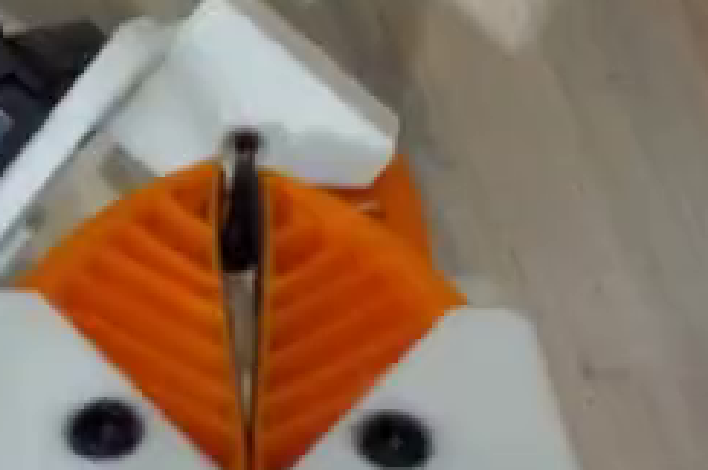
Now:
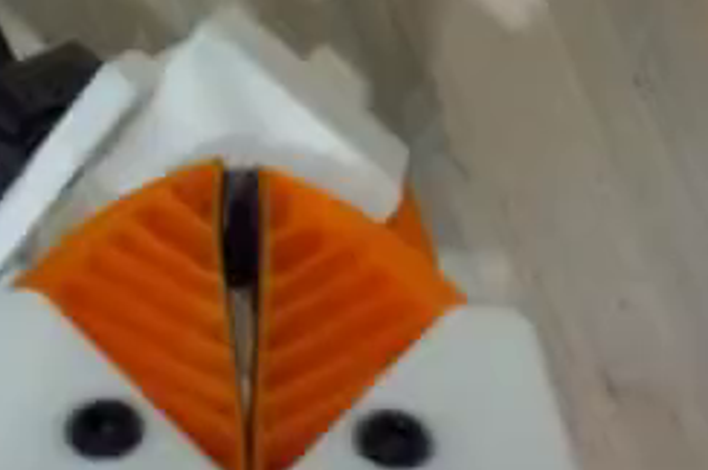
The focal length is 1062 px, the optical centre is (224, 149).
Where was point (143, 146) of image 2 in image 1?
[158, 100]
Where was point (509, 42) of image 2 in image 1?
[493, 51]
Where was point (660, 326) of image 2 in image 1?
[635, 313]
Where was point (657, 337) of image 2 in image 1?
[632, 324]
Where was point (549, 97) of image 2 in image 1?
[529, 94]
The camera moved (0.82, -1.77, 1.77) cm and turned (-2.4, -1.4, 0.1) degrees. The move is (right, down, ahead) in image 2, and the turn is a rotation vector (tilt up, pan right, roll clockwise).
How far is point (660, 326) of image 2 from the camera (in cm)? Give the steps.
In image 1: (635, 313)
Lens distortion: small
With the camera's turn undone = (635, 313) rotated by (2.4, 1.4, -0.1) degrees = (663, 268)
Parallax in y = 268 − 326 = -58 px
Pixels from centre = 268 − 149 = 119 px
Depth = (focal length × move down − pixels from centre × move ahead) ÷ parallax = (1062 × (-1.77) − 119 × 1.77) ÷ (-58) = (-1879.74 − 210.63) ÷ (-58) = -2090.37 ÷ (-58) = 36.0 cm
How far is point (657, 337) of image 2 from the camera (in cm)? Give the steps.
In image 1: (632, 324)
Lens distortion: small
With the camera's turn undone = (632, 324) rotated by (2.4, 1.4, -0.1) degrees = (660, 279)
Parallax in y = 279 − 337 = -58 px
Pixels from centre = 279 − 149 = 130 px
Depth = (focal length × move down − pixels from centre × move ahead) ÷ parallax = (1062 × (-1.77) − 130 × 1.77) ÷ (-58) = (-1879.74 − 230.1) ÷ (-58) = -2109.84 ÷ (-58) = 36.4 cm
